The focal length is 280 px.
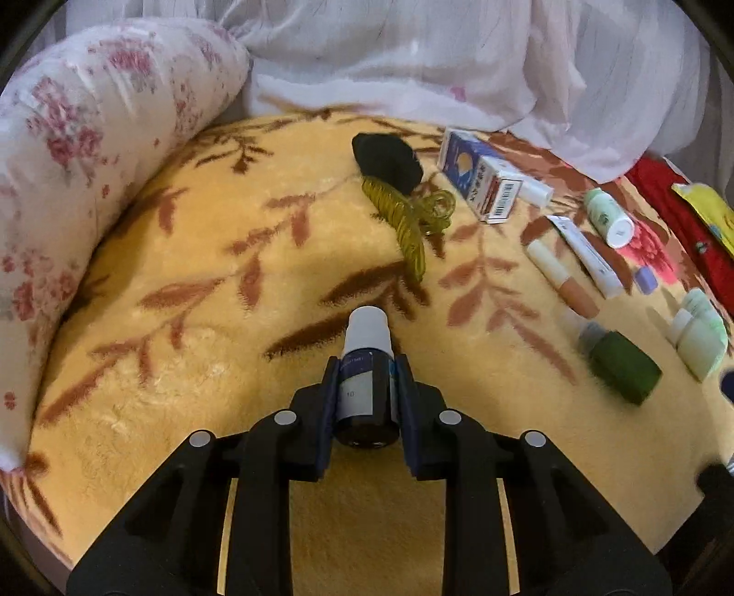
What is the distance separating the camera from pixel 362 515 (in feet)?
0.26

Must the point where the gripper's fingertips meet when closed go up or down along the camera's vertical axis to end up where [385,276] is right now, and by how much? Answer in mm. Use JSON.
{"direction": "up", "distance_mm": 48}

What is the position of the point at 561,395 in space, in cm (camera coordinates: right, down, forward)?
(9.9, 5.0, 11.4)

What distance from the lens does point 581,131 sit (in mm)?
381

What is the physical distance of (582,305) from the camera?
0.17 metres

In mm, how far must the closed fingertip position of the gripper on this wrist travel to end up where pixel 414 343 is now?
31

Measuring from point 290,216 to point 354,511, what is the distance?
20.2 centimetres

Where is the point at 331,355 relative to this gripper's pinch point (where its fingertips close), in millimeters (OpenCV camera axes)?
(-18, -7, 5)

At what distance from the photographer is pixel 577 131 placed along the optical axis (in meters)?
0.39

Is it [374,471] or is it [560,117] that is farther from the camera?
[560,117]

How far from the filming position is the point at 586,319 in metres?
0.17

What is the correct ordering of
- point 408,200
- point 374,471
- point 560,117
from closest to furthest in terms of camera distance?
point 374,471 < point 408,200 < point 560,117

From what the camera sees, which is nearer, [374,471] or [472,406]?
[374,471]

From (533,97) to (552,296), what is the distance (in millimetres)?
453

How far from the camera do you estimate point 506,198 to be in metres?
0.21

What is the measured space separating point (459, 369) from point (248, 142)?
393 millimetres

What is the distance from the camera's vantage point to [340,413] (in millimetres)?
91

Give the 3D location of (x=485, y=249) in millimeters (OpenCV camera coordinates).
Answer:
(93, -39, 213)

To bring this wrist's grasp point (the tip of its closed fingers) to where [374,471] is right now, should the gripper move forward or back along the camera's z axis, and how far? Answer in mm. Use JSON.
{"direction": "back", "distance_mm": 37}

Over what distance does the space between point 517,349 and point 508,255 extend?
101 millimetres

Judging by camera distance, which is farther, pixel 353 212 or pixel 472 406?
pixel 353 212

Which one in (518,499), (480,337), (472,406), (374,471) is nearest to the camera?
(518,499)

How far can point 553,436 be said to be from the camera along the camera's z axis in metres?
0.10

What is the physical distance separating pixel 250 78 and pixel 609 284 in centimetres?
64.9

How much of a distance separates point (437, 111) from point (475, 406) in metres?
0.48

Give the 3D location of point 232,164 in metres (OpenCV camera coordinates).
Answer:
(-0.160, -0.156, 0.276)

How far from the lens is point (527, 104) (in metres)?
0.38
